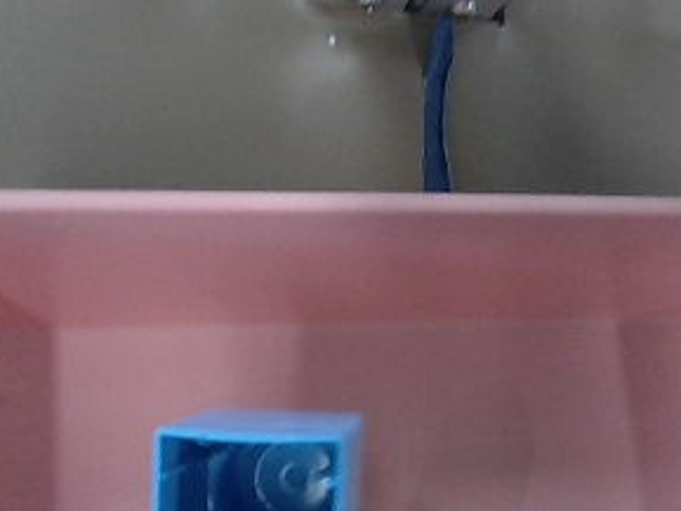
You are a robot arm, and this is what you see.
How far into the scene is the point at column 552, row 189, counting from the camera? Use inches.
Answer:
14.4 inches
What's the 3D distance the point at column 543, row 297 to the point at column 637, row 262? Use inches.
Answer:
1.5 inches
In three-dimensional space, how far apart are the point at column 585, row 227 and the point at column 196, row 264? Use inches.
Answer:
3.6 inches
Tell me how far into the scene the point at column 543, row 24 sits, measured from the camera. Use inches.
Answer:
14.6 inches
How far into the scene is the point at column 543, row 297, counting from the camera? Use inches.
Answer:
12.6 inches
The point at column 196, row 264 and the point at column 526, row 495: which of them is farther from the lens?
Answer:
the point at column 526, row 495
